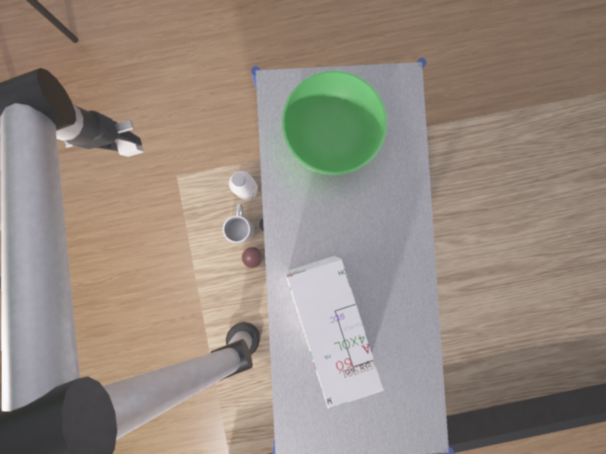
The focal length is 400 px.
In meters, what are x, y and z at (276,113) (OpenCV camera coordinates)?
(-0.035, -0.151, 0.528)

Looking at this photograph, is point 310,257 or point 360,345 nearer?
point 360,345

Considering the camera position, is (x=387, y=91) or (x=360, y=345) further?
(x=387, y=91)

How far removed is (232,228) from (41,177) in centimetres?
68.6

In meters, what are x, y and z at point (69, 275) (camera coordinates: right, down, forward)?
(-0.213, 0.044, 0.363)

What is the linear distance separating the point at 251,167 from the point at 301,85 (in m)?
0.62

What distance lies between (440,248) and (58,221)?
92.6 cm

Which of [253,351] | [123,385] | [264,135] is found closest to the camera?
[123,385]

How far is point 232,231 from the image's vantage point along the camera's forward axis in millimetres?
1070

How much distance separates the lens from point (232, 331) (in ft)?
3.37

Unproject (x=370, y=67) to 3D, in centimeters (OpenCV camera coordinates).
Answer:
(8.9, -21.2, 53.2)

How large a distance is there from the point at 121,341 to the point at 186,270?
40.3cm

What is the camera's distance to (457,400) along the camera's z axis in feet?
3.48

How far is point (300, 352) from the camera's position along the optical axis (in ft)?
1.69

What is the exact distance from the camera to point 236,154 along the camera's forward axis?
1.72 metres

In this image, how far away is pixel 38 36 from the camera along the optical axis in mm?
1729

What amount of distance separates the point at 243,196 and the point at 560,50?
1644 mm

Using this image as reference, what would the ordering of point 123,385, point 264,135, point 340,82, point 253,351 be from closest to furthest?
point 123,385
point 340,82
point 264,135
point 253,351

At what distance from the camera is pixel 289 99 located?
0.47 m

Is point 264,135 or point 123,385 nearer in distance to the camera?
point 123,385

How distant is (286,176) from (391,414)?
1.103ft

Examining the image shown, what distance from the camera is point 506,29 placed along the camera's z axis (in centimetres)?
175.3

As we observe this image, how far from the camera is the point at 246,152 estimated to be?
1.72m
